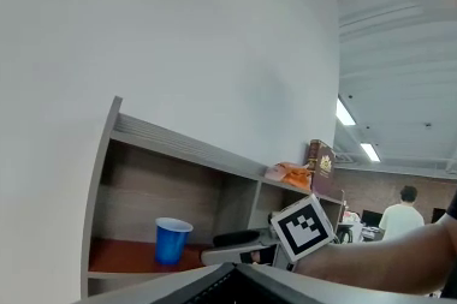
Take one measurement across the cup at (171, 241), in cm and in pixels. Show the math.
Real span ≈ 6.0 cm
Opposite edges: (155, 241), (187, 241)
Span in pixels = 187 - 155 = 32 px
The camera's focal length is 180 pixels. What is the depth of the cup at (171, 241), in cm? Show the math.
Distance = focal length * real span / span in pixels = 180 * 6.0 / 32 = 33.8 cm
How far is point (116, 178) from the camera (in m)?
0.342
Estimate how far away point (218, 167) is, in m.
0.336
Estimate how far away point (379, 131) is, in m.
2.996
